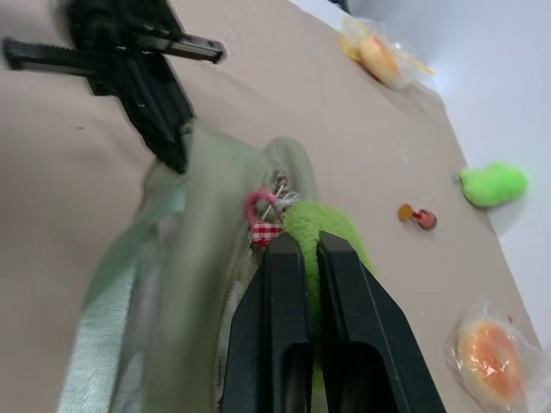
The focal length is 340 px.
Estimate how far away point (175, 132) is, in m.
0.18
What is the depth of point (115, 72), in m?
0.18
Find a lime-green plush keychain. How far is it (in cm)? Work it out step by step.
Position in the image: (498, 184)
Endpoints: (490, 165), (499, 204)
Size in the image = sqrt((499 - 490)^2 + (204 - 165)^2) = 40 px
Actual size ≈ 7.3 cm
Depth = focal length * actual size / size in the image = 340 * 7.3 / 40 = 62.0 cm
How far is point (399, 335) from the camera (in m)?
0.06
